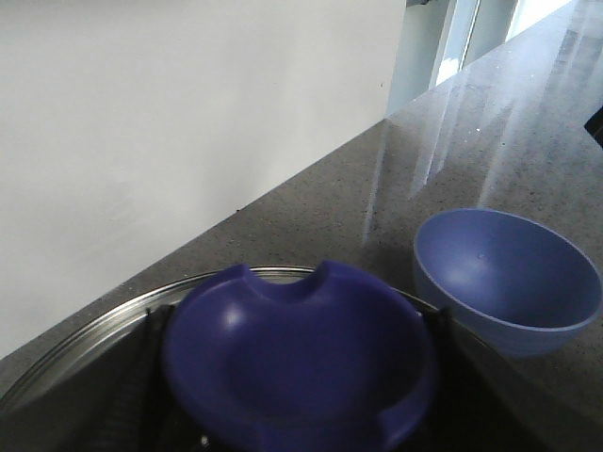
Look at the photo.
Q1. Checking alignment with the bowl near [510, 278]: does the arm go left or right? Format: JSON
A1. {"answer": "right"}

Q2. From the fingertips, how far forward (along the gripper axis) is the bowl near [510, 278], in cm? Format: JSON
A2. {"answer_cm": 27.9}

